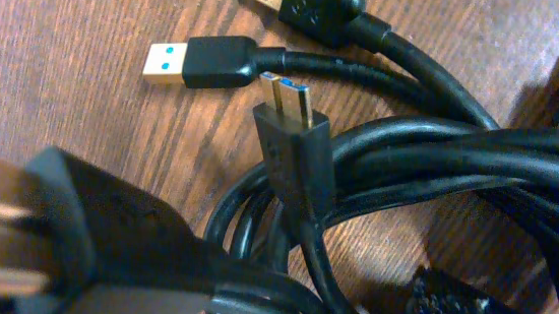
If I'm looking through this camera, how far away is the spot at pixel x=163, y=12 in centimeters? approximately 10.8 cm
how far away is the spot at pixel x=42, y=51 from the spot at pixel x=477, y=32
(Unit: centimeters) approximately 14.7 cm
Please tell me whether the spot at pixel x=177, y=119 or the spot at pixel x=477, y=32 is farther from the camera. the spot at pixel x=177, y=119
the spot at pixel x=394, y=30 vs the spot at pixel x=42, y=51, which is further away the spot at pixel x=42, y=51
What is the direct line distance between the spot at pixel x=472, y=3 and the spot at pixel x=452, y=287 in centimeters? approximately 7.3 cm
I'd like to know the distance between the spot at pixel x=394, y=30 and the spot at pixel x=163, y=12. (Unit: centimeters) approximately 7.3 cm
